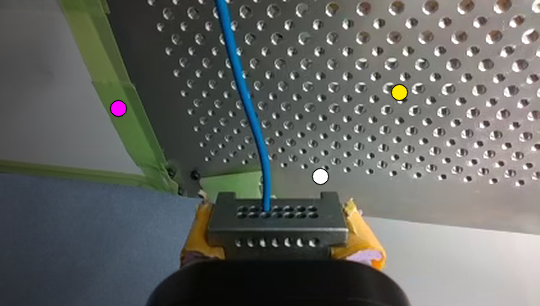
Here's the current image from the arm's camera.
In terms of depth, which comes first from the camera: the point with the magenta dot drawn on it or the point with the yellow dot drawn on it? The point with the yellow dot drawn on it.
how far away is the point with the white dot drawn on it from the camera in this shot 37.2 centimeters.
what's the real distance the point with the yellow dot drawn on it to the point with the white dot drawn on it 11.9 centimeters.
